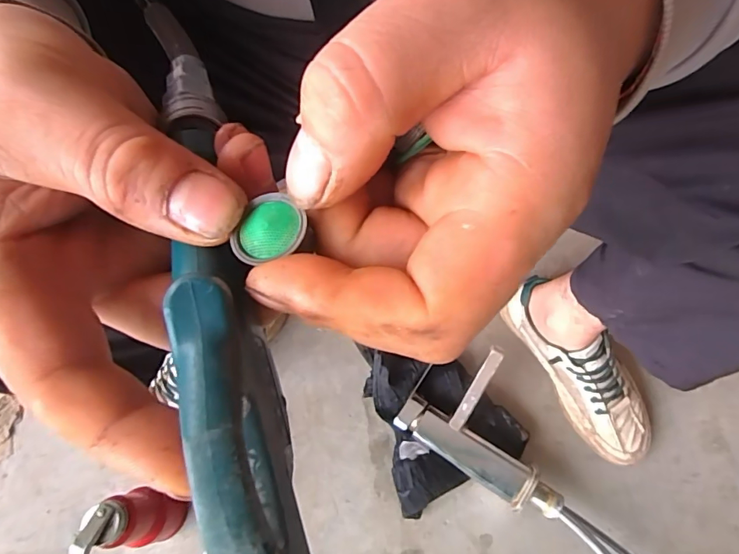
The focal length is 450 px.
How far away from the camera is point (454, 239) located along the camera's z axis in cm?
9.8

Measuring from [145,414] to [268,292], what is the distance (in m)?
0.044

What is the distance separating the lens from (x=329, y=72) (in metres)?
0.095

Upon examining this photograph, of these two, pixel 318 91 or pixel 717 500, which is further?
pixel 717 500

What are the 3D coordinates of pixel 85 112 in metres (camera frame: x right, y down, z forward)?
(-0.069, -0.040, 0.111)

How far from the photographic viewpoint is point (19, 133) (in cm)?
11.2

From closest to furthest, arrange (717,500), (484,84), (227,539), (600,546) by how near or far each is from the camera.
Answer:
1. (227,539)
2. (484,84)
3. (600,546)
4. (717,500)

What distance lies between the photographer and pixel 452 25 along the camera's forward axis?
0.314 ft

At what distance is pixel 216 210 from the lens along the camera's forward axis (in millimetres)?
116

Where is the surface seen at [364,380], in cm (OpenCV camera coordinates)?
(-0.6, 14.2, 62.1)

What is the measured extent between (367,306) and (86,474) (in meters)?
0.675

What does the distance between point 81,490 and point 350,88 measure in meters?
0.695

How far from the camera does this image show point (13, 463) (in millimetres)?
609

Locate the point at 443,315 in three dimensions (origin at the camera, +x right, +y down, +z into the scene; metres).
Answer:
(0.016, 0.008, 0.095)

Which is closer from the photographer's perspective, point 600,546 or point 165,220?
point 165,220

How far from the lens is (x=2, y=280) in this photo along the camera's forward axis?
0.376 ft

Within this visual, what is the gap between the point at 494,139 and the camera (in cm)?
9.9

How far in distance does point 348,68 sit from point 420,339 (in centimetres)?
5.9

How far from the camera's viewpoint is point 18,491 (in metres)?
0.601

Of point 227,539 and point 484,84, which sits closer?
point 227,539

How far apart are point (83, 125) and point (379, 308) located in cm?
8.4

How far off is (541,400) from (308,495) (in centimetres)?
33.0

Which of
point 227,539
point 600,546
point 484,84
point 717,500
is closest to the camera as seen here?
point 227,539
